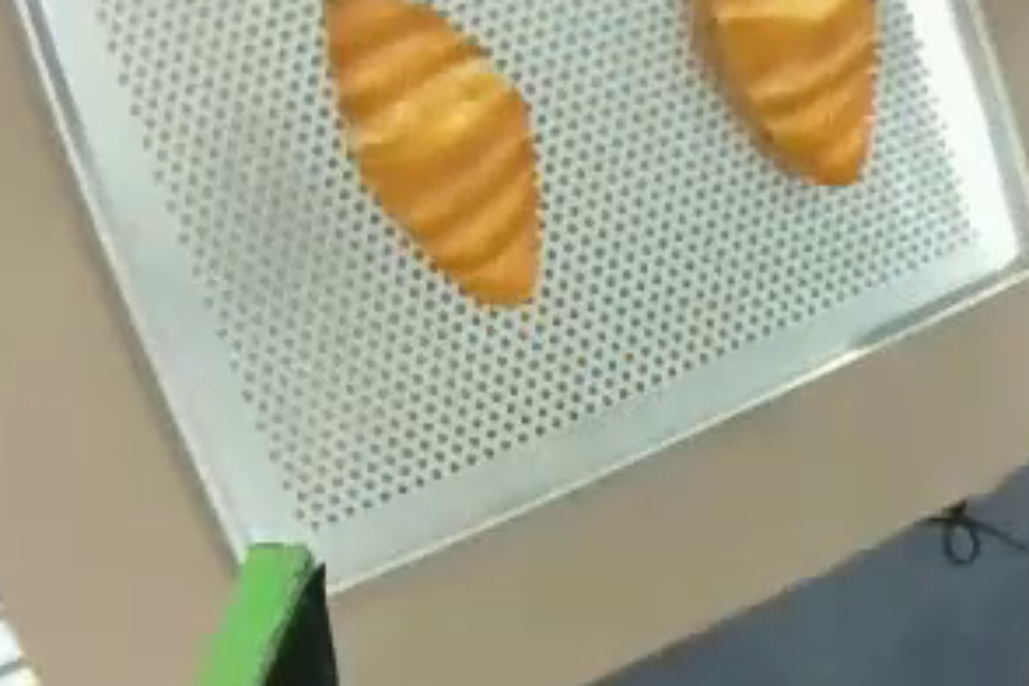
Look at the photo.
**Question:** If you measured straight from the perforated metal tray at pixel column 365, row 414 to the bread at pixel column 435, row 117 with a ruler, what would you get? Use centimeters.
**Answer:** 13.5

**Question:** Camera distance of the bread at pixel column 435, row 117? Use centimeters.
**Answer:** 47.8

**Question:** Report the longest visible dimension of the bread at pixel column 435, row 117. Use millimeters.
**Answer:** 130

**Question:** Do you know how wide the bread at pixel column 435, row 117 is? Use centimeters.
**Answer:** 6.9

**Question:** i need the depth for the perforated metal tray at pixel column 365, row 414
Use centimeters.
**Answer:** 51.9

